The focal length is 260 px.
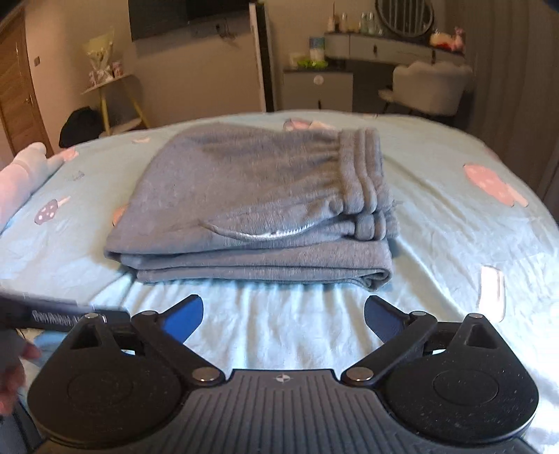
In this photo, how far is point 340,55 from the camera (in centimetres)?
118.0

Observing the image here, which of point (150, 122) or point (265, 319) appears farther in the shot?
point (150, 122)

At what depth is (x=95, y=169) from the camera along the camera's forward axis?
0.53 meters

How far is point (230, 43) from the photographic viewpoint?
1.48 metres

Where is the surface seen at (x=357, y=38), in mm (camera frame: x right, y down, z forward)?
(398, -1097, 1082)

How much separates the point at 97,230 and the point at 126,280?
0.536 feet

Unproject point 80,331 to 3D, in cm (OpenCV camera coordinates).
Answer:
(-7.1, 3.2, 6.6)

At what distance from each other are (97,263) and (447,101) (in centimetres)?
156.6

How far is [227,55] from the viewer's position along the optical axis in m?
1.54

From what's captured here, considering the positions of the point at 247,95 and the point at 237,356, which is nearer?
the point at 237,356

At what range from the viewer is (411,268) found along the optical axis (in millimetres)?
257

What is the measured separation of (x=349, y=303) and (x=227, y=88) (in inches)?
76.41

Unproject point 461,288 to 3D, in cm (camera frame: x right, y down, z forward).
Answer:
(18.5, 5.1, 22.6)

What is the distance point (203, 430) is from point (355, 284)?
0.730ft

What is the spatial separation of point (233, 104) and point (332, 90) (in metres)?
0.83

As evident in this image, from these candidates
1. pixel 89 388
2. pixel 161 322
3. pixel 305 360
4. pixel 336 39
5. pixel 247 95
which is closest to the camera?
pixel 89 388

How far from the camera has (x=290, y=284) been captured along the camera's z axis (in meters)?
0.25

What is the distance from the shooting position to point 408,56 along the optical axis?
1.10 meters

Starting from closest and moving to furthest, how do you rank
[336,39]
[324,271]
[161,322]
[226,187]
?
[161,322] < [324,271] < [226,187] < [336,39]

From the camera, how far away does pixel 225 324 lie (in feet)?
0.73

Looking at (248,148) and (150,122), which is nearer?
(248,148)

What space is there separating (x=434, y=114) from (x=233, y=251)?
1.42 meters

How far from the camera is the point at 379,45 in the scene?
3.552 feet
